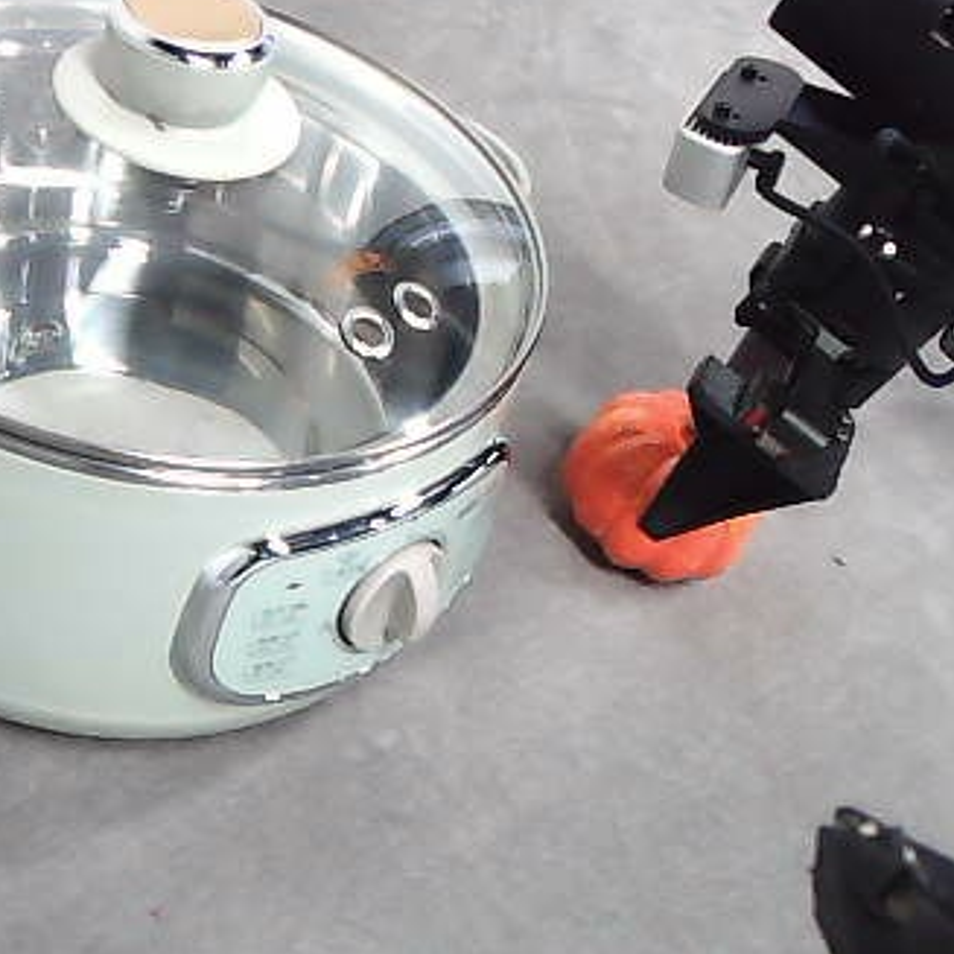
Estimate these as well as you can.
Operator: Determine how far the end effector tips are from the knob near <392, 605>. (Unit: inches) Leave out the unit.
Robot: 10.0
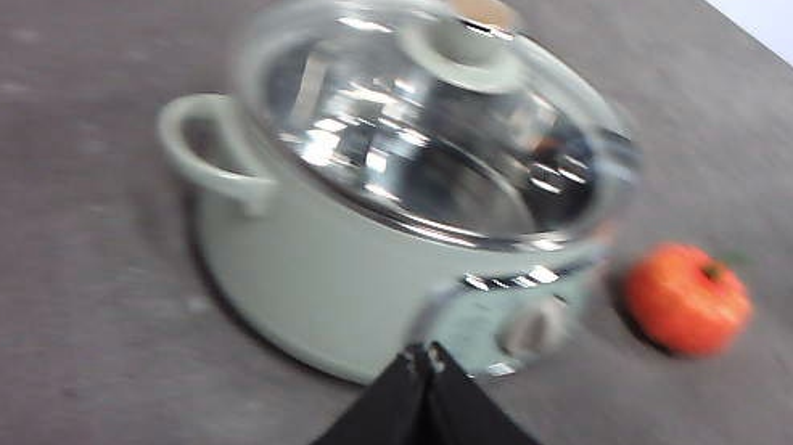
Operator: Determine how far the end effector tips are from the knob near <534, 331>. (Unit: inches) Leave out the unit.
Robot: 9.6
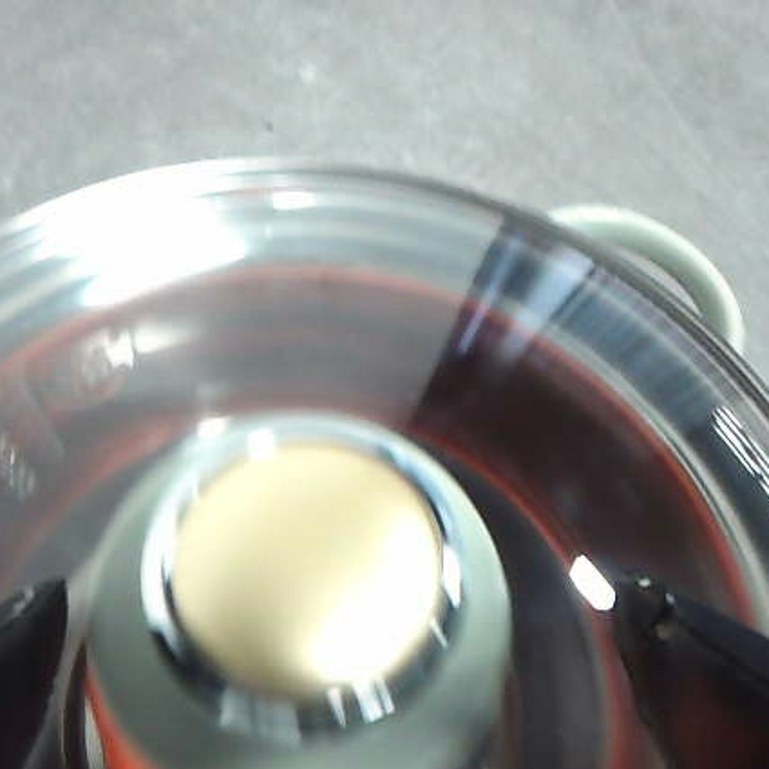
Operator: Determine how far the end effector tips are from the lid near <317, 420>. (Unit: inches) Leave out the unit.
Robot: 1.2
